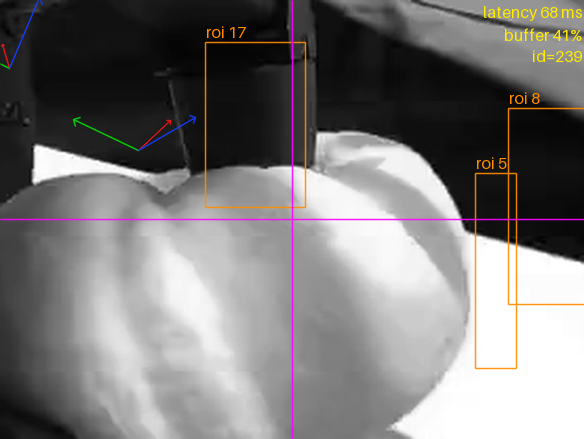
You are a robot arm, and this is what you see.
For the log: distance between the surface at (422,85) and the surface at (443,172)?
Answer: Best guess: 7.8 centimetres.
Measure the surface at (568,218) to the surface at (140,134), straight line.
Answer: Approximately 38.4 centimetres.
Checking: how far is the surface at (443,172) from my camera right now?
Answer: Its depth is about 73.3 centimetres.
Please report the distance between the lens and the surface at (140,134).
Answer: Looks like 67.5 centimetres.
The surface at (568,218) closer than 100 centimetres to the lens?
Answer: yes
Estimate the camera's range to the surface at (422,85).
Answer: The surface at (422,85) sits about 71.0 centimetres away.
